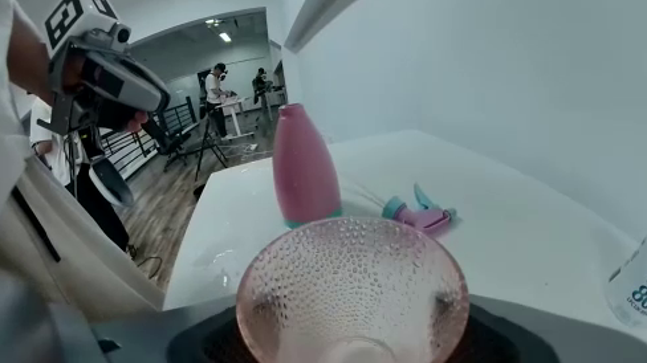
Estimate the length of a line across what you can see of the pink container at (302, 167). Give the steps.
Real size ≈ 6.8 cm
Opposite edges: (273, 170), (329, 156)
Apparent size = sqrt((329 - 273)^2 + (170 - 156)^2) = 58 px
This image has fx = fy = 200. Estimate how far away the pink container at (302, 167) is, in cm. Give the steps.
Distance = focal length * real size / apparent size = 200 * 6.8 / 58 = 23.4 cm
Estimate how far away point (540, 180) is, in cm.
33.7
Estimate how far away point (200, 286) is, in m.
0.183
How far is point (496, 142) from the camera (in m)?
0.422
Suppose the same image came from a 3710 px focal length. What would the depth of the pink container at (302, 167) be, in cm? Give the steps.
Distance = focal length * real size / apparent size = 3710 * 6.8 / 58 = 435.0 cm
